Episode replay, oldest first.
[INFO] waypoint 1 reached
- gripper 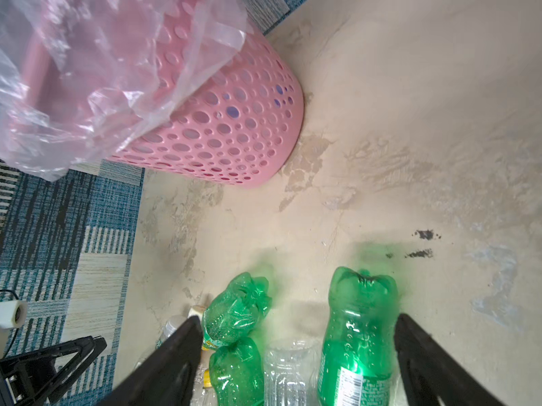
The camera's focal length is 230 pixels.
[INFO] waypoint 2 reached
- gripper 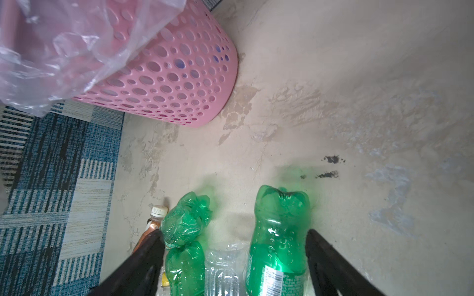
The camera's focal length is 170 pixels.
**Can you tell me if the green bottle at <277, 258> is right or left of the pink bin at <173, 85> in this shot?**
Right.

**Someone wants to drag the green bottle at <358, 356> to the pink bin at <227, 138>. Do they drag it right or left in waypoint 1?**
Left.

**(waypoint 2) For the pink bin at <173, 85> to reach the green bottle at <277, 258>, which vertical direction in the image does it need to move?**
Down.

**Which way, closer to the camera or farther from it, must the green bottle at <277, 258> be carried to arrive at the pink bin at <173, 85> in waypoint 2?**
Farther.

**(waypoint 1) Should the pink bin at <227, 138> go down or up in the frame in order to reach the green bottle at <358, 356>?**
Down.

